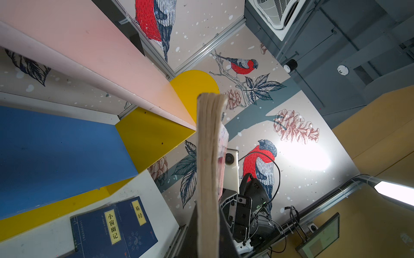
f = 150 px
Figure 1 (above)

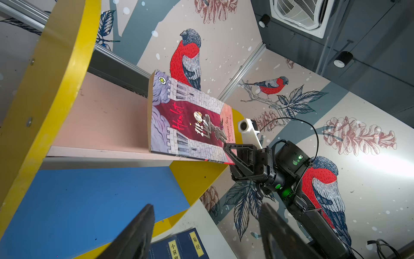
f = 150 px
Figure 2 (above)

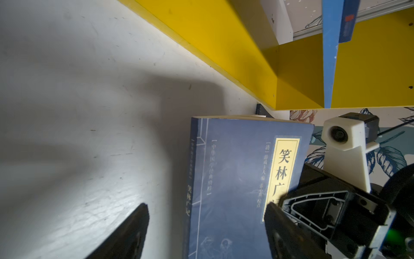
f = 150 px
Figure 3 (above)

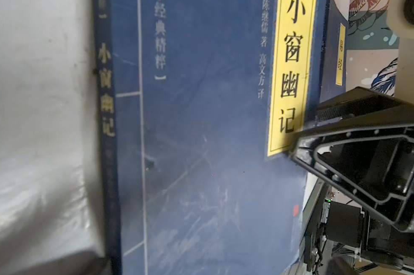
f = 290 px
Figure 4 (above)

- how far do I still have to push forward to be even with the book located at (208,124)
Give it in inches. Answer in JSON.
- {"value_in": 1.6}
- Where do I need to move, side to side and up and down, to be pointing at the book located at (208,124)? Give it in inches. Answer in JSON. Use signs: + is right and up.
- {"right_in": -0.1, "up_in": 1.2}
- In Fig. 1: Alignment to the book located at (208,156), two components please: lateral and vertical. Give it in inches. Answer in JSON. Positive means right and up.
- {"right_in": 0.1, "up_in": 1.7}
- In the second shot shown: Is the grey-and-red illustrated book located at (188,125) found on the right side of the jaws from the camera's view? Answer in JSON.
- {"value": false}
